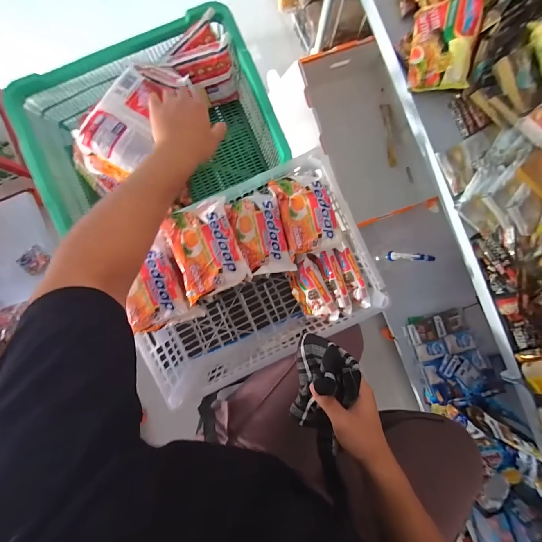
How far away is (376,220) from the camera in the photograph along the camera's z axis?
72.5 cm

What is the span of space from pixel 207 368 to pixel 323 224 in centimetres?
37.0

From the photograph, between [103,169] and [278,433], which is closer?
[278,433]

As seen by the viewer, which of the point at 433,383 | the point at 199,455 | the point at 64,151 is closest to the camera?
the point at 199,455

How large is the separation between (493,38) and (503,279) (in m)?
0.395

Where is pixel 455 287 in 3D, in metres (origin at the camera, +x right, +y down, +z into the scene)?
(0.690, 0.061, 0.941)

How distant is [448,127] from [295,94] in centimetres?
43.8

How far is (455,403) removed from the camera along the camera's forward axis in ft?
2.800

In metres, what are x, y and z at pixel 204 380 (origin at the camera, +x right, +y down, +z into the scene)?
(-0.133, 0.221, 0.510)

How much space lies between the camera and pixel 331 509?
31.6 cm

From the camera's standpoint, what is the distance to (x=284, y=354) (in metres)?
0.459

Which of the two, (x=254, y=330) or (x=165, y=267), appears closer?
(x=165, y=267)

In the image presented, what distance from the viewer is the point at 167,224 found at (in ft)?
1.360

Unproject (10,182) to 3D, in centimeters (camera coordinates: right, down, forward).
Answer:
(-85.9, -29.2, 83.7)

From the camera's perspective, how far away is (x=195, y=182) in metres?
0.576

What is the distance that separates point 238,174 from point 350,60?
56.8 cm

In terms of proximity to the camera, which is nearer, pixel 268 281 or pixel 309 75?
pixel 268 281

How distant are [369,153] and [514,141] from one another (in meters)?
0.503

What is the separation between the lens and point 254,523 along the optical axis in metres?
0.304

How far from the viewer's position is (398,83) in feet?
1.574

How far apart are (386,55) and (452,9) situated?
10.5 centimetres

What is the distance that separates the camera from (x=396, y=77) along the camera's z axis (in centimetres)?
48.2

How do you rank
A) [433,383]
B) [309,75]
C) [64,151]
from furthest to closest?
[433,383] → [309,75] → [64,151]
